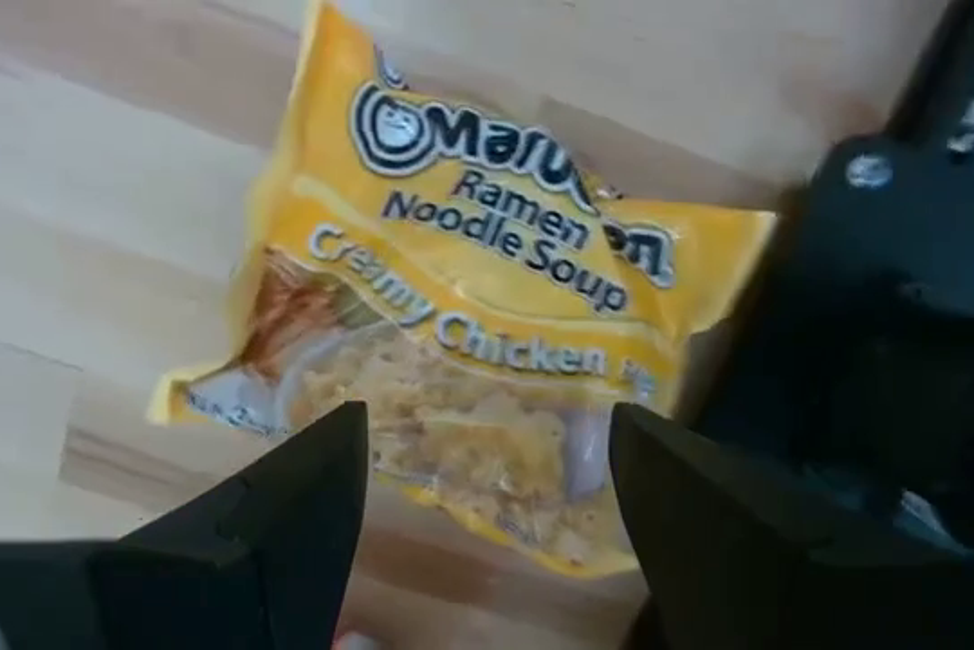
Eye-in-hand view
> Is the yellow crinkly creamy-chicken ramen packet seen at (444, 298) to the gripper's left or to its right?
Easy: left.
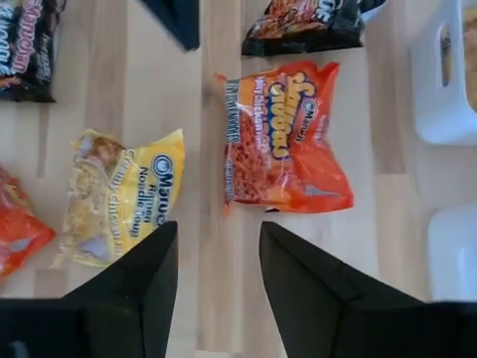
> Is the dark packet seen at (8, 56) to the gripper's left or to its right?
Easy: left.
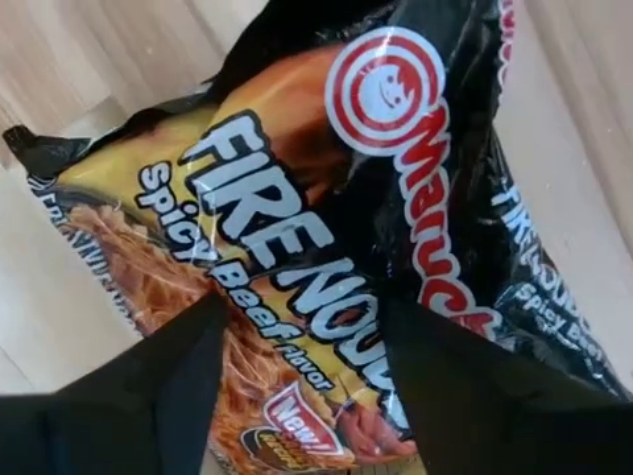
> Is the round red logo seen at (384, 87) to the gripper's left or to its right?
Easy: right.
